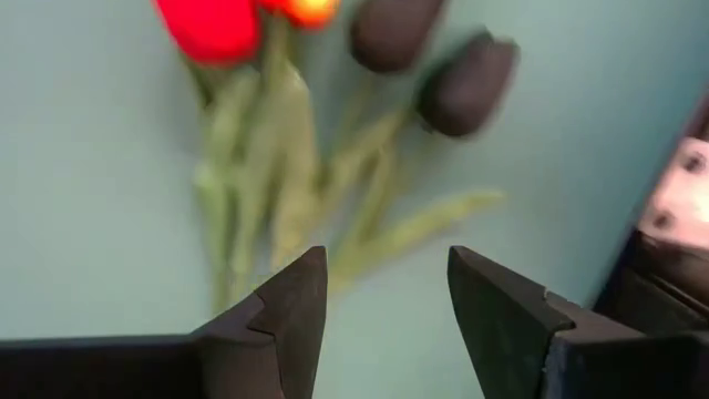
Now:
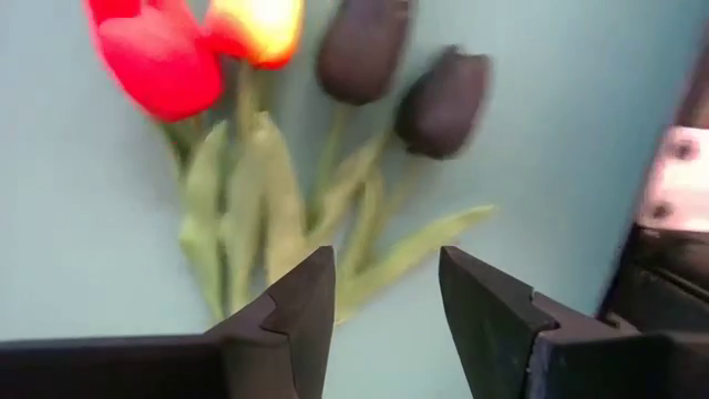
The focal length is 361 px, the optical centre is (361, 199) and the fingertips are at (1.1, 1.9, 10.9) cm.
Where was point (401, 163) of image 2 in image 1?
[417, 139]
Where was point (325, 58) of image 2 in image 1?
[360, 24]
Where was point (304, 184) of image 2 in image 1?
[321, 146]
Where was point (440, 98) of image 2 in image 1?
[463, 80]
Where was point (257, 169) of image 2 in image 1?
[279, 125]
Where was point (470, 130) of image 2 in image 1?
[488, 115]
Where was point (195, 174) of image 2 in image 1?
[218, 122]
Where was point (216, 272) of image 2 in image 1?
[225, 220]
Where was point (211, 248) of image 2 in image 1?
[222, 197]
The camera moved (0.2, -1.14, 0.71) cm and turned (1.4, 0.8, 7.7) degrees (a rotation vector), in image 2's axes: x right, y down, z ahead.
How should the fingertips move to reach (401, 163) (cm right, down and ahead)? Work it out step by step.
In image 1: (417, 139)
Lens distortion: small
Without the rotation = (417, 139) rotated by (-1.4, -0.8, -7.7) degrees = (404, 142)
Disparity in y = 142 − 163 = -21 px
Pixels from centre = 142 − 199 = -57 px
Depth = (focal length × move down − pixels from centre × move ahead) ÷ disparity = (361 × (-1.14) − (-57) × 0.71) ÷ (-21) = (-411.54 − (-40.47)) ÷ (-21) = -371.07 ÷ (-21) = 17.7 cm
Right of the camera = (x − centre x) × depth ÷ focal length = (401 − 361) × 17.7 ÷ 361 = 2.0 cm
Down from the camera = (y − centre y) × depth ÷ focal length = (163 − 199) × 17.7 ÷ 361 = -1.8 cm
Offset = (right, down, depth) − fingertips = (2.0, -1.8, 17.7) − (1.1, 1.9, 10.9) = (0.9, -3.7, 6.8) cm
Between the fingers? no
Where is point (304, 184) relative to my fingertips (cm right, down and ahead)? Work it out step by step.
In image 1: (321, 146)
Lens distortion: small
Without the rotation = (321, 146) rotated by (-1.4, -0.8, -7.7) degrees = (310, 161)
Disparity in y = 161 − 184 = -23 px
Pixels from centre = 161 − 199 = -38 px
Depth = (focal length × move down − pixels from centre × move ahead) ÷ disparity = (361 × (-1.14) − (-38) × 0.71) ÷ (-23) = (-411.54 − (-26.98)) ÷ (-23) = -384.56 ÷ (-23) = 16.7 cm
Right of the camera = (x − centre x) × depth ÷ focal length = (304 − 361) × 16.7 ÷ 361 = -2.6 cm
Down from the camera = (y − centre y) × depth ÷ focal length = (184 − 199) × 16.7 ÷ 361 = -0.7 cm
Offset = (right, down, depth) − fingertips = (-2.6, -0.7, 16.7) − (1.1, 1.9, 10.9) = (-3.7, -2.6, 5.8) cm
Between the fingers? no
